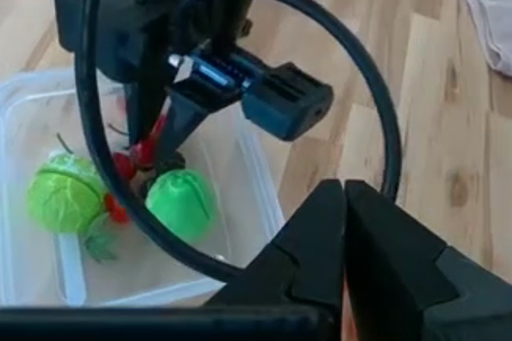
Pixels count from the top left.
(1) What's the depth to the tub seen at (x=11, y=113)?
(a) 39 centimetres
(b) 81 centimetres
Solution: a
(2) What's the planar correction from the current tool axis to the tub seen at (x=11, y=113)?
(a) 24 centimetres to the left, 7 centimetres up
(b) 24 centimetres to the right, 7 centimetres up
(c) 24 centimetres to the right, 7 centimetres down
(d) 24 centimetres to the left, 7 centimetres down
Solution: d
